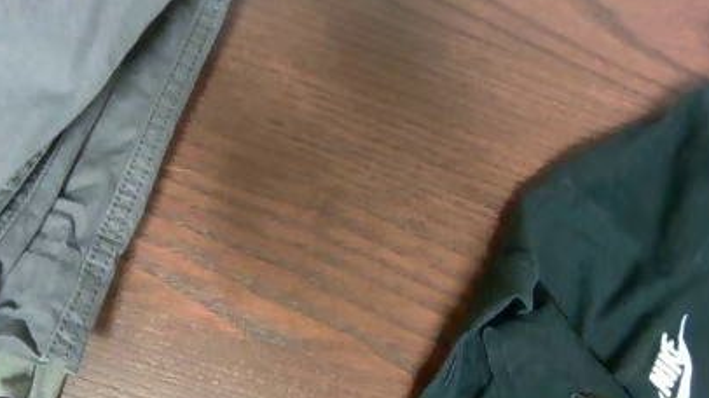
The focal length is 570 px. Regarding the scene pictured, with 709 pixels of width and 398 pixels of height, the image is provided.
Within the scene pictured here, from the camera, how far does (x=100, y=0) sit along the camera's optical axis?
219 millimetres

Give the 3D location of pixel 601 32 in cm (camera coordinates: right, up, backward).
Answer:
(14.1, 9.6, -34.9)

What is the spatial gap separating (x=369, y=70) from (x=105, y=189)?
0.495ft

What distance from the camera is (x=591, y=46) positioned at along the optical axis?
1.131 feet

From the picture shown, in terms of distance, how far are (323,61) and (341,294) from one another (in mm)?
123

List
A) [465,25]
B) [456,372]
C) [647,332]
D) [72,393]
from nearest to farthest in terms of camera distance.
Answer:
[72,393], [456,372], [647,332], [465,25]

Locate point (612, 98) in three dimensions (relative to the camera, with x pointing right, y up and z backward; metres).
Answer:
(0.144, 0.056, -0.340)

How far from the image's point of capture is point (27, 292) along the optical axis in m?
0.21

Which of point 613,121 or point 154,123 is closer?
point 154,123

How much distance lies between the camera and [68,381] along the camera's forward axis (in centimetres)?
24.3

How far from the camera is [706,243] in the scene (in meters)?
0.32

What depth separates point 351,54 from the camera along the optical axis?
311 mm

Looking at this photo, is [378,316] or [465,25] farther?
[465,25]

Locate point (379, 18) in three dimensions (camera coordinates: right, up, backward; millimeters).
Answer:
(13, 99, -319)

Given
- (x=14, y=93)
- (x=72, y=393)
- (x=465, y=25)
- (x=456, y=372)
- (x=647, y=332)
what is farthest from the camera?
(x=465, y=25)

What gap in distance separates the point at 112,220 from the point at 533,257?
198 millimetres

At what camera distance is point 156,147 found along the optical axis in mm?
252

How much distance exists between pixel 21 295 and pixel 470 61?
25.4 cm

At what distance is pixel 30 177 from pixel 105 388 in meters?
0.10

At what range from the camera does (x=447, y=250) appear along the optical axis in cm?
29.8

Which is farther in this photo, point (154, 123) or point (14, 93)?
point (154, 123)

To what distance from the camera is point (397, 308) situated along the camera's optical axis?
0.937ft

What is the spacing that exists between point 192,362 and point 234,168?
9.7cm
